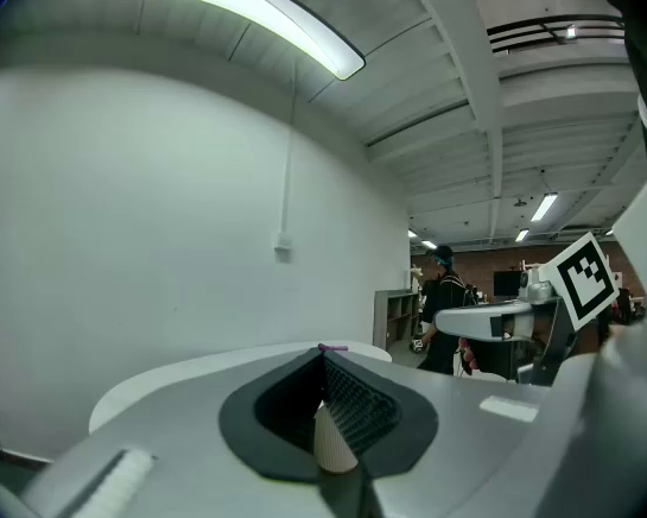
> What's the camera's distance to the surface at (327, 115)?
1420 mm from the camera.
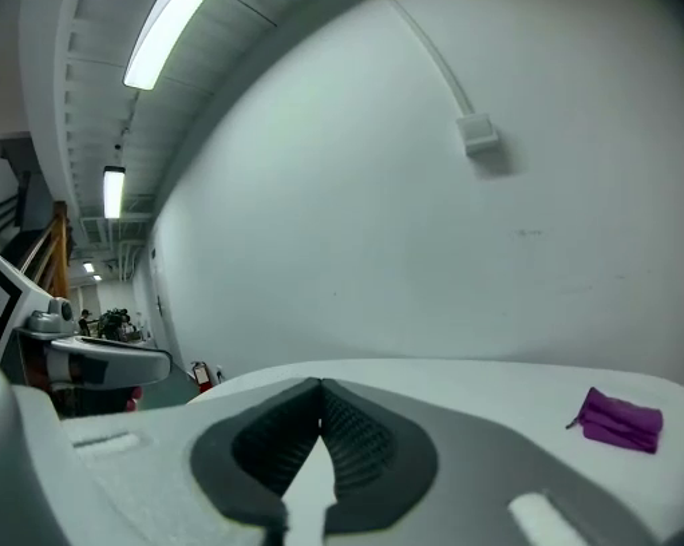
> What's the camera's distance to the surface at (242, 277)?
1003 mm from the camera.
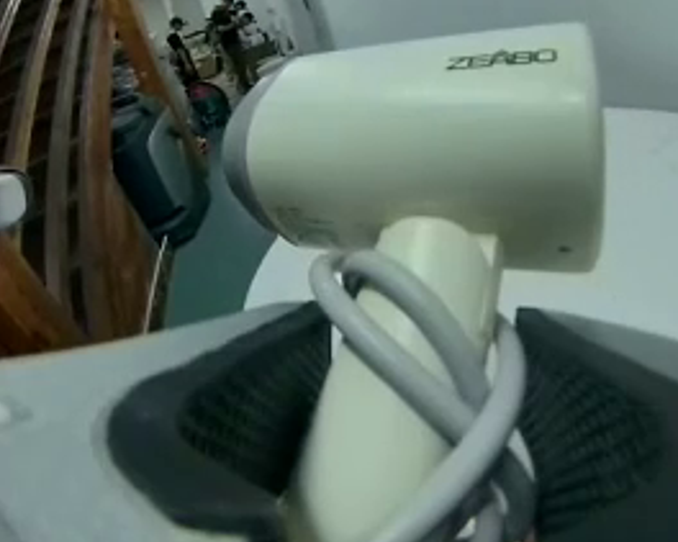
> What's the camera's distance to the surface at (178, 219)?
2103 mm from the camera.
